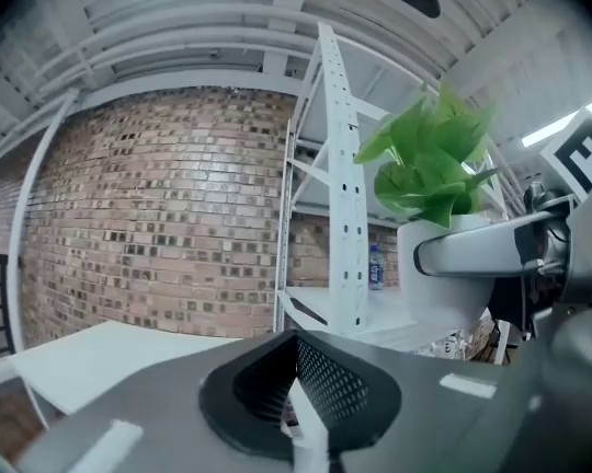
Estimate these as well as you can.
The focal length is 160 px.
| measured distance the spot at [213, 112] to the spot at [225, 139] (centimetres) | 27.0 |
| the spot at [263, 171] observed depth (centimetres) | 88.1 |
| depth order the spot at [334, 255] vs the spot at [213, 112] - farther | spot at [213, 112] |
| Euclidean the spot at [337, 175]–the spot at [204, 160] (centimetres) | 88.4 |
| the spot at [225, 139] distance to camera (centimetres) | 86.8 |
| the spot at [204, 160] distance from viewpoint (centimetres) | 81.7 |
